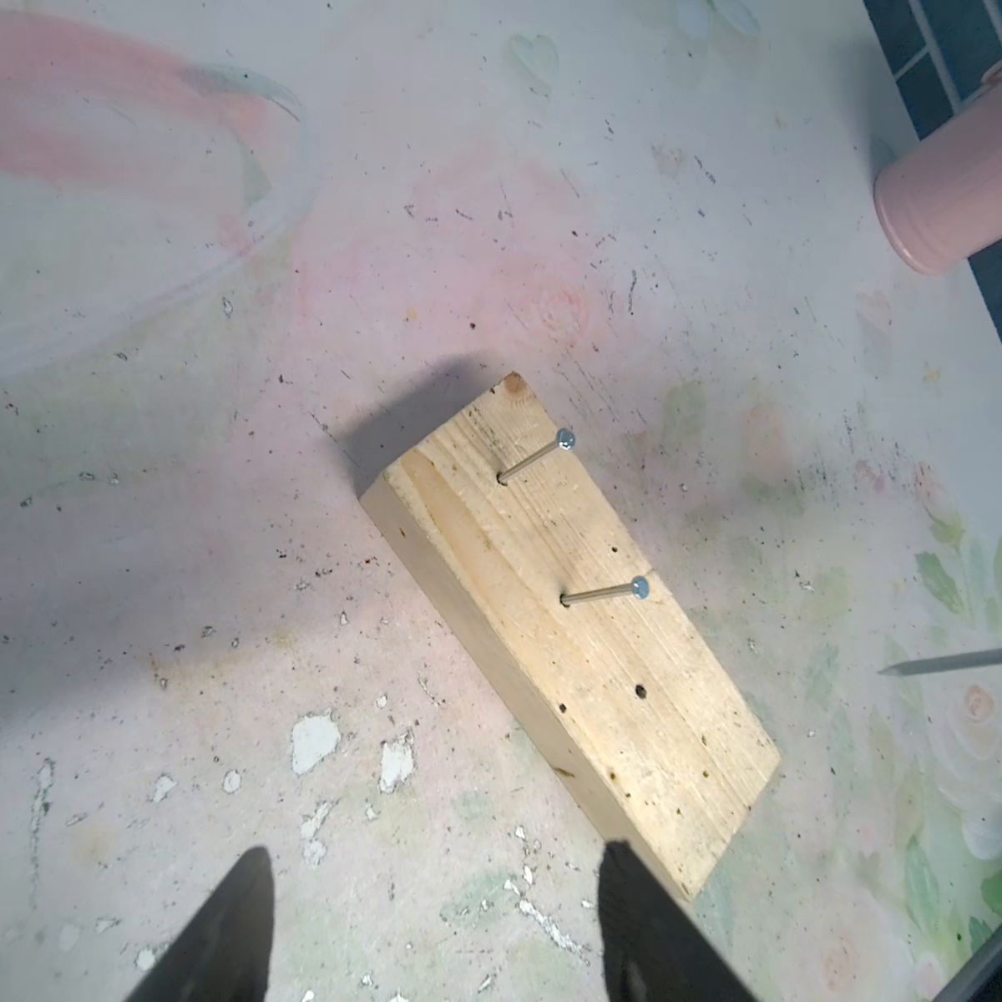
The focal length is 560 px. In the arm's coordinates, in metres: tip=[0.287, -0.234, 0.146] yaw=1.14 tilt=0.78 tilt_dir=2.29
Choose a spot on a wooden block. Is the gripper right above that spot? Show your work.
Wooden block: pixel (623, 697)
Spot straight below the gripper: (305, 757)
Gap right in the image ≈ 0.119 m
Gap up in the image ≈ 0.019 m
Image right, in the arm's axes = (cos(yaw), sin(yaw)) = (cos(1.14), sin(1.14)) = (0.418, 0.909)
Image up, in the arm's axes = (-sin(yaw), cos(yaw)) = (-0.909, 0.418)
Move = gap right × image right + gap up × image up = 0.119 × (0.418, 0.909) + 0.019 × (-0.909, 0.418) = (0.032, 0.116) m
Goal = tip + move = (0.287, -0.234) + (0.032, 0.116) = (0.319, -0.118) m
Distance to move = √(0.032² + 0.116²) = 0.120 m
Lined up (within 0.02 m)? 0.120 ≥ 0.02, so no
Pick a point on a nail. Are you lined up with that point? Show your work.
Nail: pixel (634, 586)
Spot straight below the gripper: (305, 757)
Gap right in the image ≈ 0.111 m
Gap up in the image ≈ 0.059 m
Image right, in the arm's axes = (cos(yaw), sin(yaw)) = (cos(1.14), sin(1.14)) = (0.418, 0.909)
Image up, in the arm's axes = (-sin(yaw), cos(yaw)) = (-0.909, 0.418)
Move = gap right × image right + gap up × image up = 0.111 × (0.418, 0.909) + 0.059 × (-0.909, 0.418) = (-0.007, 0.126) m
Goal = tip + move = (0.287, -0.234) + (-0.007, 0.126) = (0.280, -0.108) m
Distance to move = √((-0.007)² + 0.126²) = 0.126 m
Lined up (within 0.02 m)? 0.126 ≥ 0.02, so no
